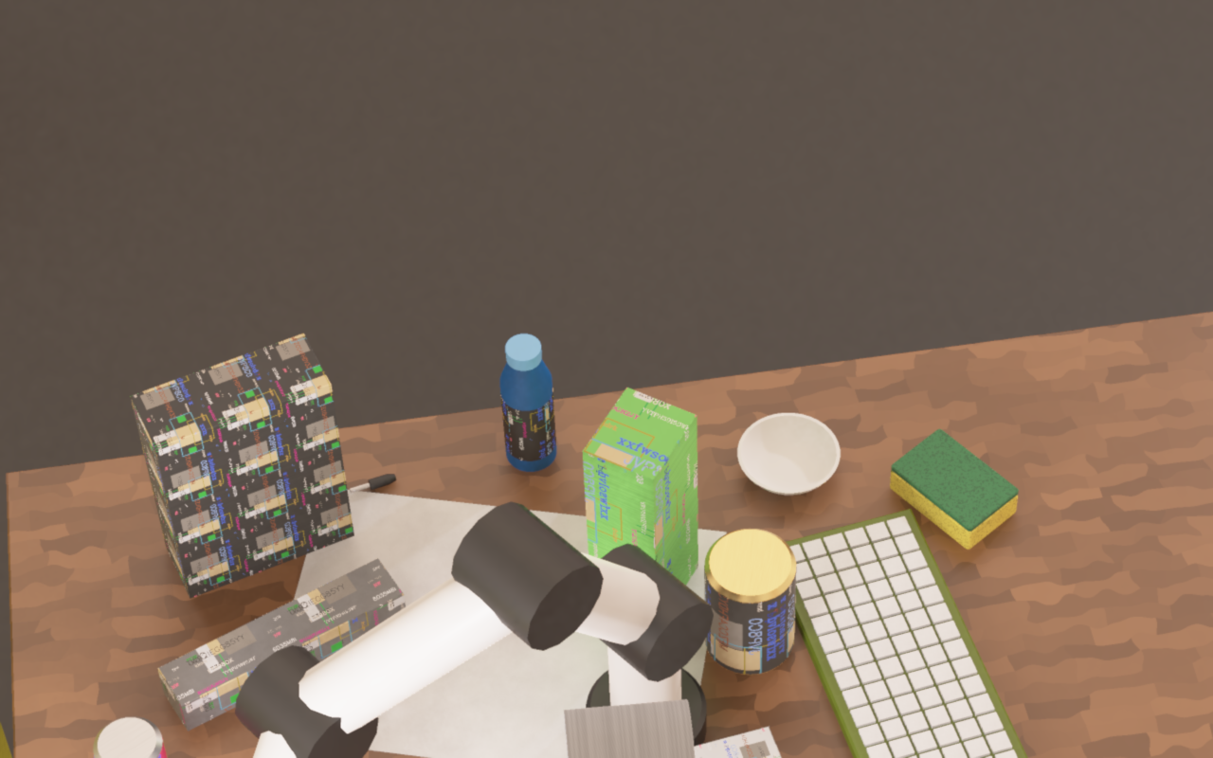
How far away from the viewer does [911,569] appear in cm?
253.4

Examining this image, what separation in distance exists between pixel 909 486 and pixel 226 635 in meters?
0.592

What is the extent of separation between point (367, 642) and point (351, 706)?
51 mm

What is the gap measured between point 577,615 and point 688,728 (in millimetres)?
454

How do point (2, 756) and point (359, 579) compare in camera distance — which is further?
point (2, 756)

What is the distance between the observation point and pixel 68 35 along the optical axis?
13.142 feet

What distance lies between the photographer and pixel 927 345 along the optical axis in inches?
142.38

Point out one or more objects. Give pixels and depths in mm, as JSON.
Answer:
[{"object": "bowl", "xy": [788, 453], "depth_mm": 2633}, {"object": "plug", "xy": [376, 482], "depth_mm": 2619}]

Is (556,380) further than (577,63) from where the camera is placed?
No

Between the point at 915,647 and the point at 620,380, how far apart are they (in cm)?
115.9

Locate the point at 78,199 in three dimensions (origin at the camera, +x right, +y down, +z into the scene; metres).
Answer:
(-0.667, -0.227, 3.813)

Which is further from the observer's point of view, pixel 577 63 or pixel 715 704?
pixel 577 63

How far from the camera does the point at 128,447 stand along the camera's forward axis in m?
3.552

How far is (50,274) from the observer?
12.244ft

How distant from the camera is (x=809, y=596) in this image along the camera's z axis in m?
2.519

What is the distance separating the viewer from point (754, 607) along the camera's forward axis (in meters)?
2.412

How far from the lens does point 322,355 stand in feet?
11.923

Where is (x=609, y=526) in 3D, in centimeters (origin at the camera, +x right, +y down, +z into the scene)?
(0.3, 11.9, 244.4)
